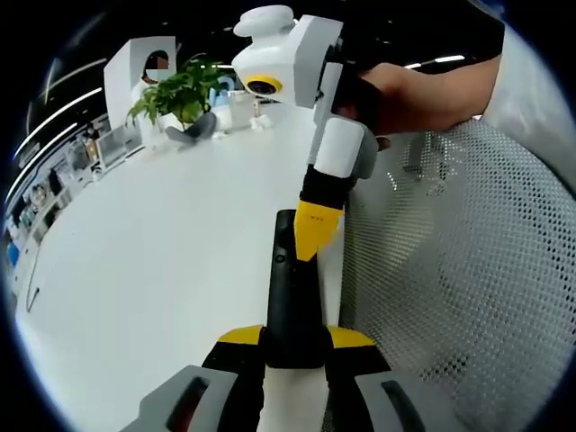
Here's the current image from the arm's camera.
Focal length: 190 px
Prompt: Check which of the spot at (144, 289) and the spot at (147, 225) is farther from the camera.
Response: the spot at (147, 225)

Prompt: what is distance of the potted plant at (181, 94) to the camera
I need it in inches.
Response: 15.8 inches

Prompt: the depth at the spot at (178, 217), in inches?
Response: 8.6 inches

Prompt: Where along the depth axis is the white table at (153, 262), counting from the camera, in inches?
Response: 6.5 inches

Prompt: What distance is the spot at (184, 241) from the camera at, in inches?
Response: 7.4 inches

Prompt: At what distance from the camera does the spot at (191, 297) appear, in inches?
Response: 5.5 inches

